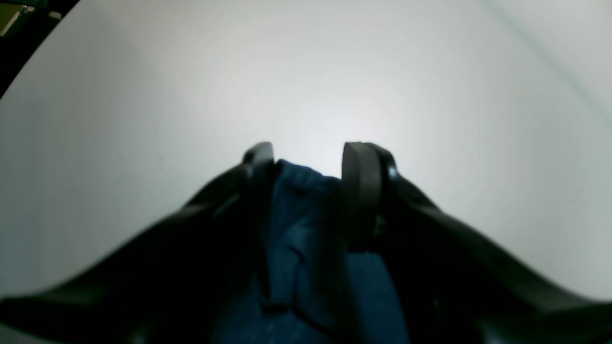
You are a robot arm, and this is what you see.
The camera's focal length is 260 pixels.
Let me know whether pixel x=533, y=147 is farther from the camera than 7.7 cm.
Yep
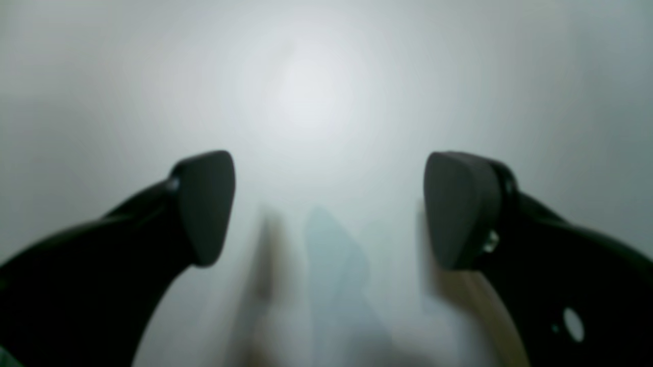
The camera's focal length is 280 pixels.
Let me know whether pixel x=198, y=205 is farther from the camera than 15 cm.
Nope
